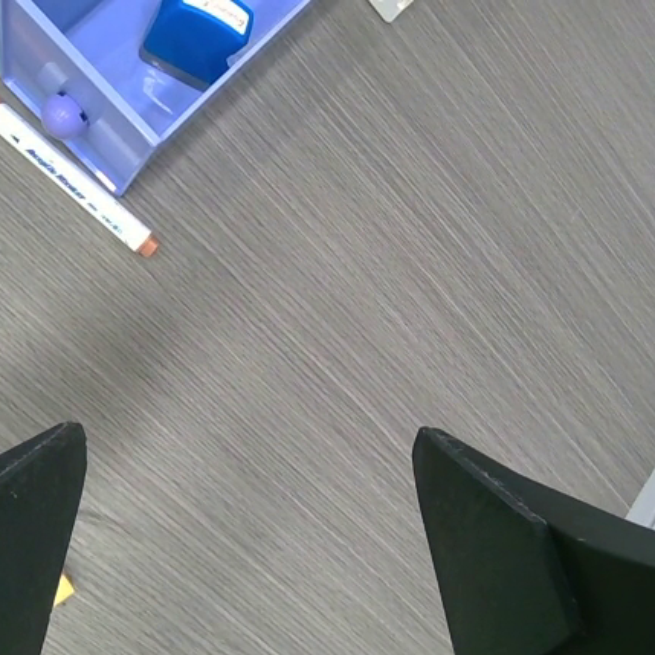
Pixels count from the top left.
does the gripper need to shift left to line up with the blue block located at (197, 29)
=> Yep
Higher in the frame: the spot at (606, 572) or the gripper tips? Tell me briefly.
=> In the frame, the gripper tips appear higher than the spot at (606, 572).
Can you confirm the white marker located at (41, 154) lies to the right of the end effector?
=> Nope
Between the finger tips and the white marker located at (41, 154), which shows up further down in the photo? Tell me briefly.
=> In the photo, the finger tips appear further down.
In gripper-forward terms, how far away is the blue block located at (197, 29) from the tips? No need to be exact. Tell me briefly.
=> I'd say 20 cm.
